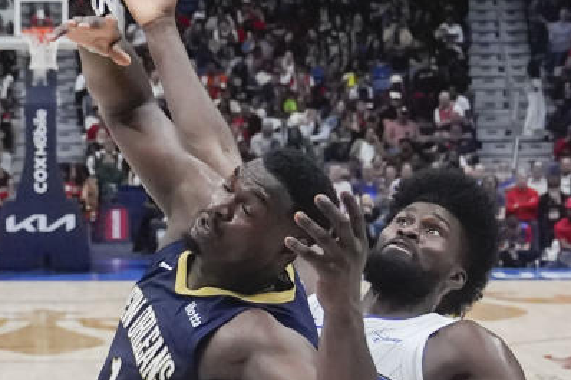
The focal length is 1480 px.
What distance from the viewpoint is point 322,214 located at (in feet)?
7.52

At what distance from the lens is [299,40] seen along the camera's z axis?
23.2 m

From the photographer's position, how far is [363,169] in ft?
61.0

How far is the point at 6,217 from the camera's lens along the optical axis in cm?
1499

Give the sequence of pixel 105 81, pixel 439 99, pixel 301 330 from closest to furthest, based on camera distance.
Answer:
pixel 301 330 → pixel 105 81 → pixel 439 99

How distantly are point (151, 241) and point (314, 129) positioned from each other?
169 inches

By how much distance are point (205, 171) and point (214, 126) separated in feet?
0.59

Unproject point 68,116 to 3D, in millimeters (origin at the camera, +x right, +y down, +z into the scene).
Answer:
(-3238, -1089, 22089)

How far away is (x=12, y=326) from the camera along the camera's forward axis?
10948 millimetres

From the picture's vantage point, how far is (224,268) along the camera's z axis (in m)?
2.51

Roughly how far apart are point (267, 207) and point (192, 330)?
238mm

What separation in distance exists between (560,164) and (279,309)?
15868 mm

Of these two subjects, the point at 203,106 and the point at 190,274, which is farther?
the point at 203,106

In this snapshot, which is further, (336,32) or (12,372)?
(336,32)

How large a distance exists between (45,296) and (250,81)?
31.3 ft

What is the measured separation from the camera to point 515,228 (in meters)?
16.5

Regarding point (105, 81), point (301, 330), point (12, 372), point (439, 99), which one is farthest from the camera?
point (439, 99)

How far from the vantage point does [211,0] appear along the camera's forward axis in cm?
2401

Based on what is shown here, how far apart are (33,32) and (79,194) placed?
4.69 meters

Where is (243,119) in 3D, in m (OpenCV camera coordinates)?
(-0.58, -0.95, 20.19)

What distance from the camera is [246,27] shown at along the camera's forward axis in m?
23.3

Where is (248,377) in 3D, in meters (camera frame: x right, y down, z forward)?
(-0.06, 0.30, 2.37)

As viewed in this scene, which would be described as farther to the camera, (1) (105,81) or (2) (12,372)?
(2) (12,372)
